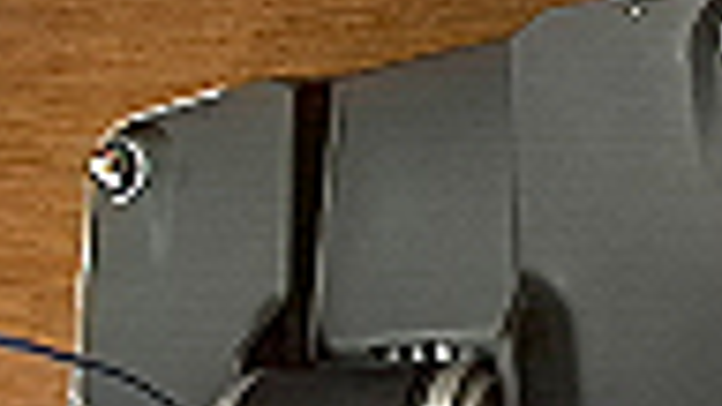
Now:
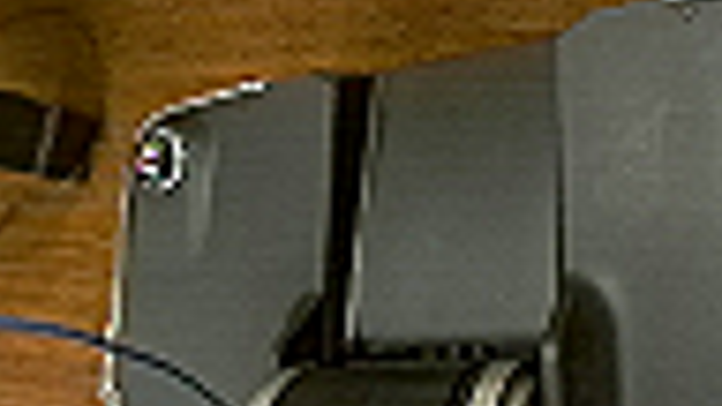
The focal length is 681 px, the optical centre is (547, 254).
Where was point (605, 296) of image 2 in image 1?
[559, 292]
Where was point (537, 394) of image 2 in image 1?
[494, 391]
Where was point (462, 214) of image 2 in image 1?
[421, 215]
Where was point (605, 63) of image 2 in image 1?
[554, 63]
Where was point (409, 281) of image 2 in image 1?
[371, 284]
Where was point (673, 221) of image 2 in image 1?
[623, 217]
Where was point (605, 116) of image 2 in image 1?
[555, 115]
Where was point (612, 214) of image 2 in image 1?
[565, 211]
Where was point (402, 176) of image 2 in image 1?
[361, 179]
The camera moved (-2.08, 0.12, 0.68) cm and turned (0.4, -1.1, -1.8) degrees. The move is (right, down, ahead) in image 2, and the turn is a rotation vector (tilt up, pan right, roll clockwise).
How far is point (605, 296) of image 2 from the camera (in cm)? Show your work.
Match in image 1: (559, 292)
Lens distortion: small
Corrected for the turn = (559, 292) rotated by (-0.4, 1.1, 1.8) degrees = (571, 297)
Disparity in x = 571 - 605 = -34 px
Pixels from centre = 571 - 547 = 24 px
Depth = (focal length * move right - pixels from centre * move ahead) / disparity = (681 * (-2.08) - 24 * 0.68) / (-34) = (-1416.48 - 16.32) / (-34) = -1432.8 / (-34) = 42.1 cm
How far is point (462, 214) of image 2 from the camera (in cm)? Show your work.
Match in image 1: (421, 215)
Lens distortion: small
Corrected for the turn = (421, 215) rotated by (-0.4, 1.1, 1.8) degrees = (436, 216)
Disparity in x = 436 - 462 = -26 px
Pixels from centre = 436 - 547 = -111 px
Depth = (focal length * move right - pixels from centre * move ahead) / disparity = (681 * (-2.08) - (-111) * 0.68) / (-26) = (-1416.48 - (-75.48)) / (-26) = -1341 / (-26) = 51.6 cm
